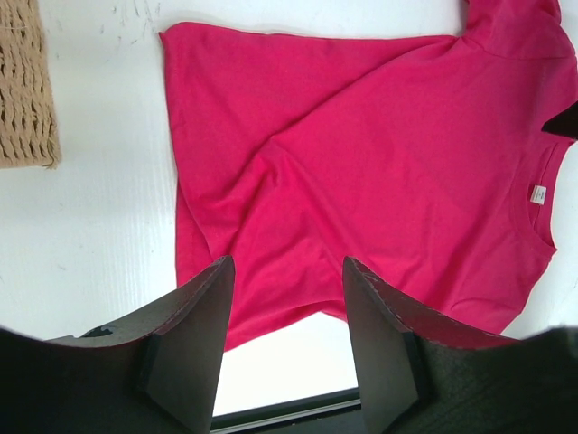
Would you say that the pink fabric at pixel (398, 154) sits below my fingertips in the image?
No
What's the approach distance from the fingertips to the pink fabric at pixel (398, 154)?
Roughly 10.8 inches
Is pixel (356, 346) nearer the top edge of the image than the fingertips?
No
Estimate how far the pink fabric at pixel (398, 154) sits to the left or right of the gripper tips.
5.5 inches right
